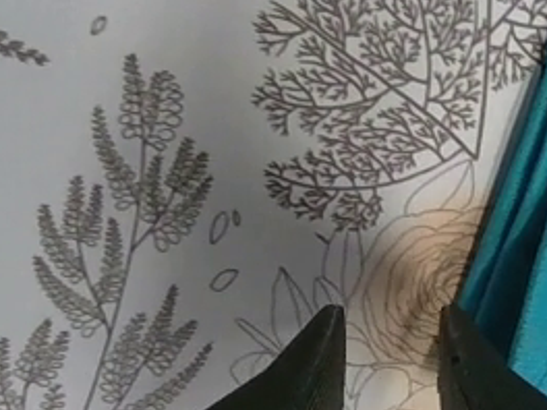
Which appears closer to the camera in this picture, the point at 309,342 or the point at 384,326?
the point at 309,342

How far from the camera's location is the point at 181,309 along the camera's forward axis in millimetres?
152

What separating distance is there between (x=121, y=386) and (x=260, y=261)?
0.04 m

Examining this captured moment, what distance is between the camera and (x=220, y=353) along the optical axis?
0.512 feet

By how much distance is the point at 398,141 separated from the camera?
148 millimetres

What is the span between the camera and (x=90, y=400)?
15.5 centimetres

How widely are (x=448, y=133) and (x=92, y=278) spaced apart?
6.9 centimetres

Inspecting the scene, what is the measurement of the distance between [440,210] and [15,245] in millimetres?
75

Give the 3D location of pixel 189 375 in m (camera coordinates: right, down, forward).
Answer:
(-0.015, 0.032, 0.157)

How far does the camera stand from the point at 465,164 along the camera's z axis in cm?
15.1

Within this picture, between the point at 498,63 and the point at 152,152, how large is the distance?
6.4 centimetres

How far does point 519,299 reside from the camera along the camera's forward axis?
0.16m

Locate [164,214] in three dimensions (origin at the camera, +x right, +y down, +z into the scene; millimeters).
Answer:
(-18, 2, 146)

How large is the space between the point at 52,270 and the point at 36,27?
0.04 metres

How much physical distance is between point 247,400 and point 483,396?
28mm

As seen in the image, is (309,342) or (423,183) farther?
(423,183)

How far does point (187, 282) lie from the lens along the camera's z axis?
0.15 meters

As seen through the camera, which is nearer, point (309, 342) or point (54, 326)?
point (309, 342)

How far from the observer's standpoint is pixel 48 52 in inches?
5.27

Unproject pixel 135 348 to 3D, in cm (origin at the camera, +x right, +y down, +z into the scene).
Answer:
(-2.5, 2.6, 15.3)

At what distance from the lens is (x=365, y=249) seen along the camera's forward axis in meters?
0.15
